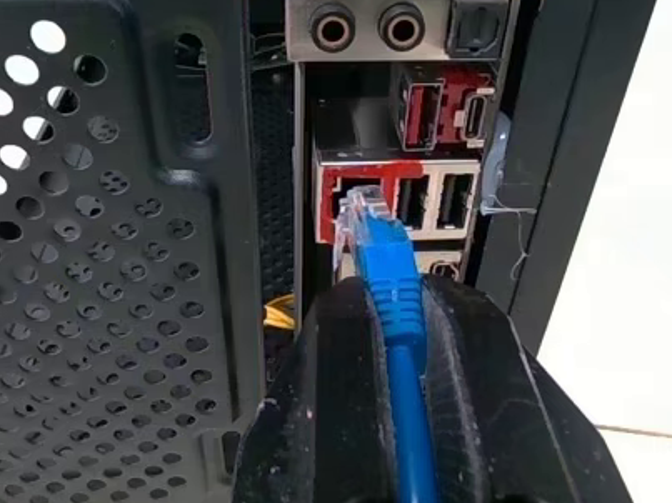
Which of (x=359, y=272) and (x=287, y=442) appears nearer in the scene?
(x=287, y=442)

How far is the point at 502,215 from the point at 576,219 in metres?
0.018

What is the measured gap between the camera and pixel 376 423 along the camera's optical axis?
0.064m

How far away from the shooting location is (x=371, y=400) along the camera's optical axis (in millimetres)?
66

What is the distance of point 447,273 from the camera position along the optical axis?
0.504ft

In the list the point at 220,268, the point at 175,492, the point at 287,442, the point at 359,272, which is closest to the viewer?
the point at 287,442

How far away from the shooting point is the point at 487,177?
0.467 ft

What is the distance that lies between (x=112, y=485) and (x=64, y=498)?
0.047ft

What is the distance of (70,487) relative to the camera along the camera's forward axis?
0.180m

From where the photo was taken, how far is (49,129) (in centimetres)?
11.4

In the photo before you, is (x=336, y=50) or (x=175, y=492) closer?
(x=336, y=50)

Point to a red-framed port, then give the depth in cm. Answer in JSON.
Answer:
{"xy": [337, 192], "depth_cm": 14.1}

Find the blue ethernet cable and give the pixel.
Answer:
(399, 388)

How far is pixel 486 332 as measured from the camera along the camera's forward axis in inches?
2.95

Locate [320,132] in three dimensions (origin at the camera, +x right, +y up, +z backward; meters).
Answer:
(-0.003, 0.026, -0.144)

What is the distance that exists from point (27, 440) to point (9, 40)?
0.351ft

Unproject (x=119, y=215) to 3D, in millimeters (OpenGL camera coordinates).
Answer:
(-42, 7, -126)

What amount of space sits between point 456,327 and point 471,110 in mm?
70

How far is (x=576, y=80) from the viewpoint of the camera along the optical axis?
13.1 centimetres
